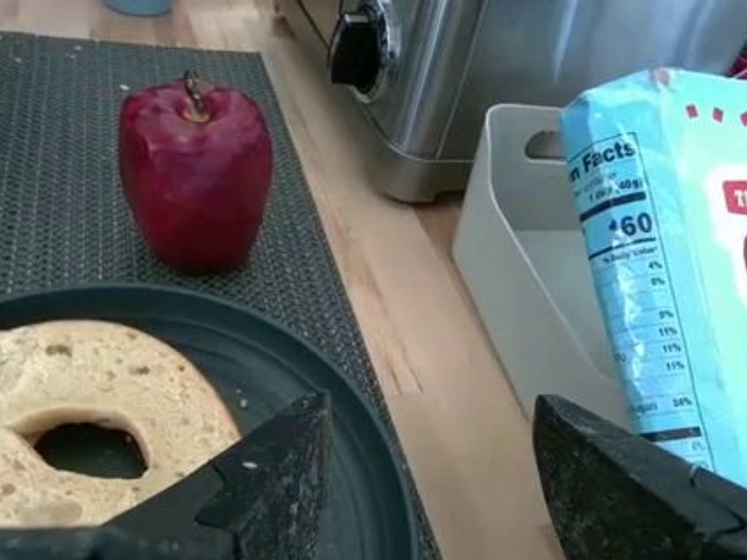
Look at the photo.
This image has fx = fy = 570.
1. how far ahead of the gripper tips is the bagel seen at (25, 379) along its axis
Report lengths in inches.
2.8 inches
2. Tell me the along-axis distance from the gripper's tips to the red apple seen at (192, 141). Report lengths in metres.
0.132 metres
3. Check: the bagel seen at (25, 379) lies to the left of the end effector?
Yes
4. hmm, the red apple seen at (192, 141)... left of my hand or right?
Left
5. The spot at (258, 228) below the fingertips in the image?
No
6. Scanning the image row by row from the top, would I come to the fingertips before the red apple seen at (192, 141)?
No
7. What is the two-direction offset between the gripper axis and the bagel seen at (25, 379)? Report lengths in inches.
5.1 inches left / 1.1 inches down
